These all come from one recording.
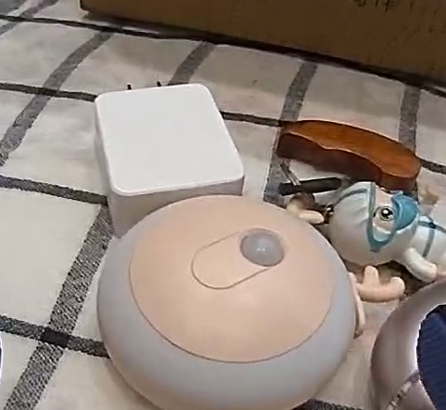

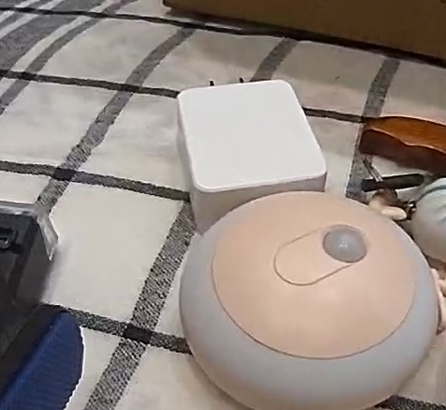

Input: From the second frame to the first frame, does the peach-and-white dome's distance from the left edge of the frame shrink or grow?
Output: Shrink
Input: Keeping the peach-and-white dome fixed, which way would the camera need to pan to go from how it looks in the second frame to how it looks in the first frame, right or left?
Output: Right
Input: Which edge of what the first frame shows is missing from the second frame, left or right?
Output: Right
